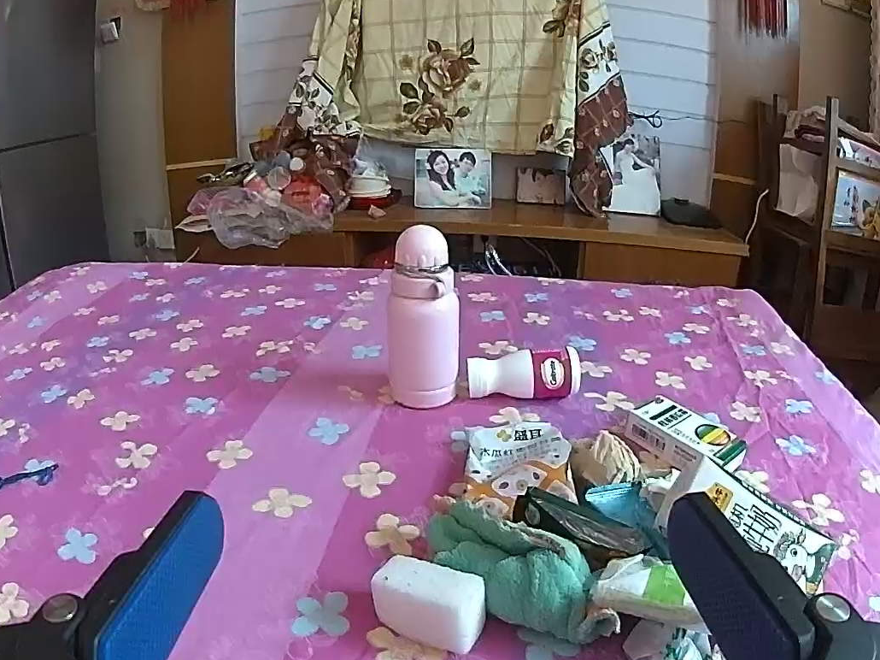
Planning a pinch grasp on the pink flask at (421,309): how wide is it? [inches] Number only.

2.6

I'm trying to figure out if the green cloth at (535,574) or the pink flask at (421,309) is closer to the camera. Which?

green cloth

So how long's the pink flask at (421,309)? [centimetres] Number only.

17.0

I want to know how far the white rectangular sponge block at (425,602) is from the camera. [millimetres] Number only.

254

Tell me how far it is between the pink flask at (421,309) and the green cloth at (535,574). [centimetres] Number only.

26.3

